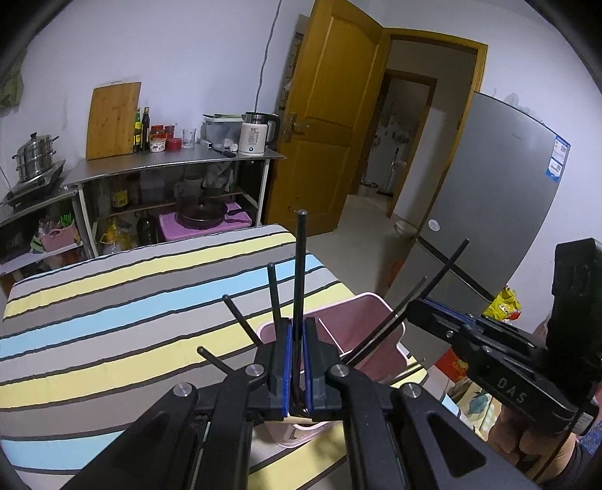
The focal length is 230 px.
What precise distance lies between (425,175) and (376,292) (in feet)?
5.821

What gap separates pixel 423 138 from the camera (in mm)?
2343

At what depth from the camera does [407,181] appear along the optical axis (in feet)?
8.861

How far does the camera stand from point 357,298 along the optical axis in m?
0.251

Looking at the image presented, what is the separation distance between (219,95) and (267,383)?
1.630 meters

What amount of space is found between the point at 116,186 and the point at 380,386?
1492 mm

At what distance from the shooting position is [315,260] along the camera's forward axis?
527mm

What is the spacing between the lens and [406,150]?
11.421 ft

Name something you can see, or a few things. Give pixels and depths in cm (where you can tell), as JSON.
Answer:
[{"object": "striped table", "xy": [112, 310], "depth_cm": 28.4}, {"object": "yellow door", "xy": [332, 124], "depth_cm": 148.9}, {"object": "pink utensil basket", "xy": [362, 321], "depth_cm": 26.6}, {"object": "upright black chopstick", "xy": [300, 272], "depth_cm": 10.1}, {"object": "steel shelf", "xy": [169, 162], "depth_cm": 92.1}, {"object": "grey fridge", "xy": [498, 211]}]

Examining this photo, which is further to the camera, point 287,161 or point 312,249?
point 312,249

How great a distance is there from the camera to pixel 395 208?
2938 mm

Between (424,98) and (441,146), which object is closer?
(441,146)

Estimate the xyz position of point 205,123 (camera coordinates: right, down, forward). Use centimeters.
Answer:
(-59.7, -77.8, 123.6)

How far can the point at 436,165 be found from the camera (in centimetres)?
232.5

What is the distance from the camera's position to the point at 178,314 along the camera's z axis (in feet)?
1.056

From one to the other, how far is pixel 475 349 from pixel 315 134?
1.588 meters

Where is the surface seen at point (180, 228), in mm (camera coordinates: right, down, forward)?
(-677, -101, 1181)

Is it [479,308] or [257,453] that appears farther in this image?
[479,308]
